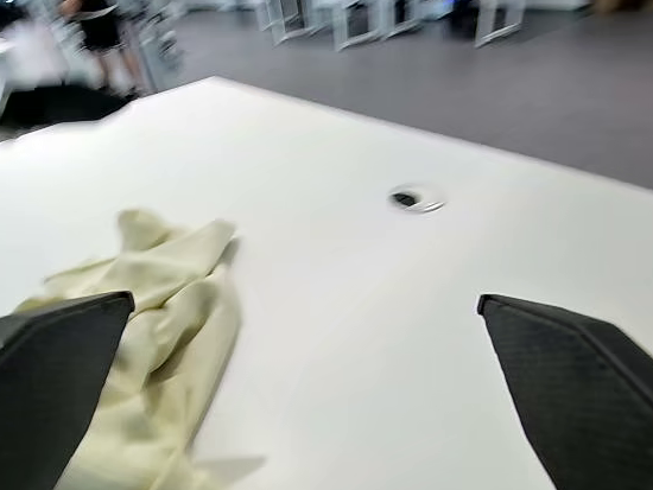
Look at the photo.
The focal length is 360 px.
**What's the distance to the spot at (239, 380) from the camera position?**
The spot at (239, 380) sits about 225mm away.

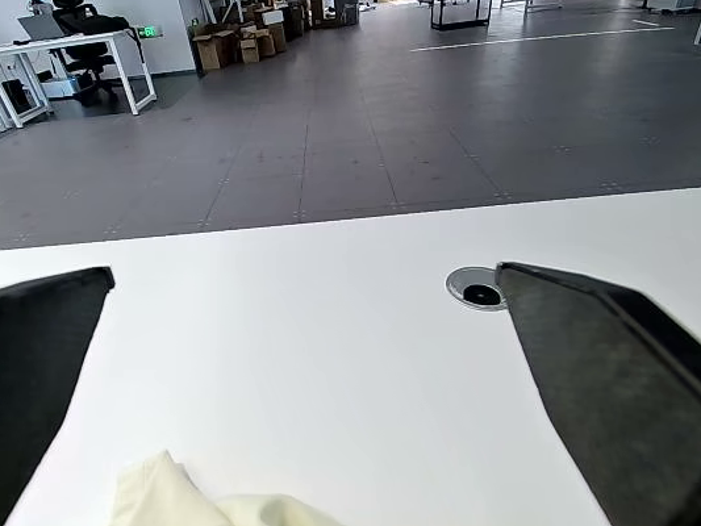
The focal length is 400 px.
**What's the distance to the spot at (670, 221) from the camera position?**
The spot at (670, 221) sits about 471mm away.

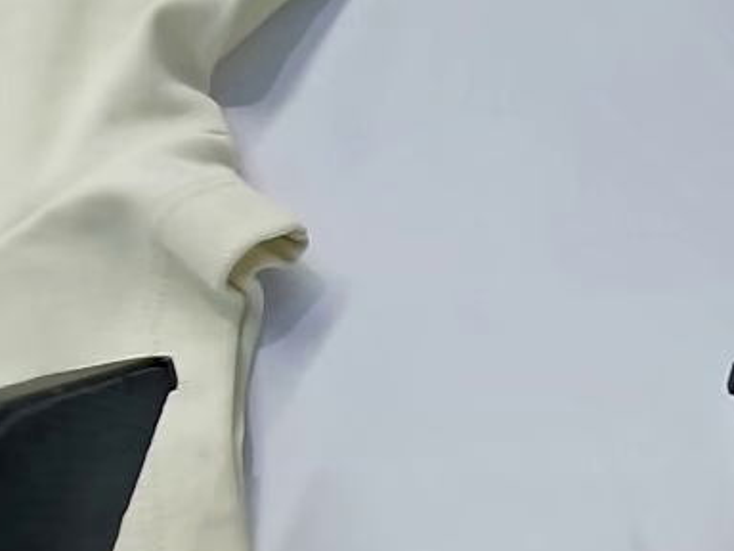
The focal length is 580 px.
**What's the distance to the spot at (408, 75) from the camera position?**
The spot at (408, 75) sits about 202mm away.

